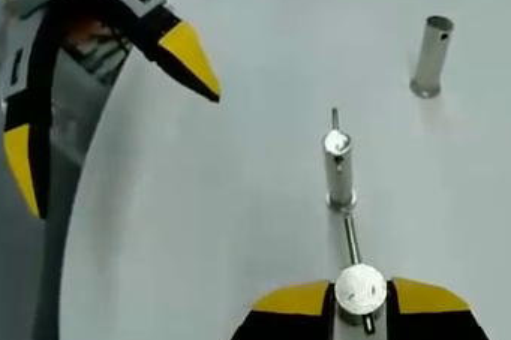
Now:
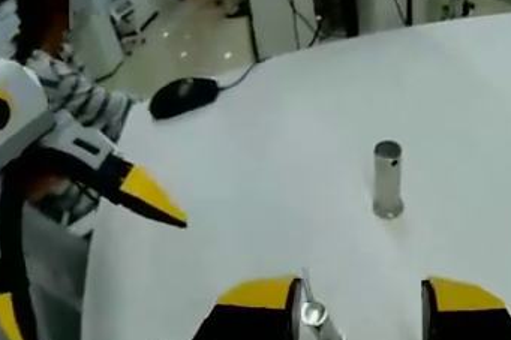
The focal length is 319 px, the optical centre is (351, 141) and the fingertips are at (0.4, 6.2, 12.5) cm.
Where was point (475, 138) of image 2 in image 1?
out of view
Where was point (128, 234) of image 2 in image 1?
[153, 99]
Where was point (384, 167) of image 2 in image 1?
[432, 41]
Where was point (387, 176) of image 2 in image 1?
[432, 54]
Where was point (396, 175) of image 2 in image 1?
[441, 55]
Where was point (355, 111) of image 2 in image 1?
[409, 3]
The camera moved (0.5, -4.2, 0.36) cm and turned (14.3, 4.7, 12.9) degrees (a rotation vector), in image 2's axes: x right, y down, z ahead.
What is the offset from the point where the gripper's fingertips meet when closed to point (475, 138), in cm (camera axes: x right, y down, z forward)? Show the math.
Match in image 1: out of view, so can't triangulate
Estimated depth ≈ 31.1 cm
Right of the camera ≈ 12.8 cm
Down from the camera ≈ -0.3 cm
Offset = (right, down, depth) − fingertips = (12.8, -0.3, 31.1) − (0.4, 6.2, 12.5) = (12.4, -6.5, 18.6) cm
Between the fingers? no
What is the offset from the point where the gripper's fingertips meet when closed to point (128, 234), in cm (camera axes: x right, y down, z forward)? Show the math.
Match in image 1: (153, 99)
Lens distortion: too large to triangulate
Estimated depth ≈ 24.7 cm
Right of the camera ≈ -22.0 cm
Down from the camera ≈ 9.1 cm
Offset = (right, down, depth) − fingertips = (-22.0, 9.1, 24.7) − (0.4, 6.2, 12.5) = (-22.4, 2.9, 12.2) cm
Between the fingers? no
